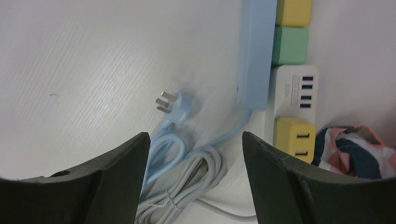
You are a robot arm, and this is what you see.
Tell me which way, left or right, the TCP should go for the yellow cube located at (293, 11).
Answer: right
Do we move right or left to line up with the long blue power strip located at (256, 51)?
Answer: right
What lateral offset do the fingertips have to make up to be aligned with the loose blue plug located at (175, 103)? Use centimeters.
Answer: left 2.4 cm
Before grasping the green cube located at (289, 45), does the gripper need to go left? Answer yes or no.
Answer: no
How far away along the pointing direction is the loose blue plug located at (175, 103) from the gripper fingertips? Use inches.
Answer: 3.1 in
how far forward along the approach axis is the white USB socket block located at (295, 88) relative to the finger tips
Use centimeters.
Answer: 8.4 cm
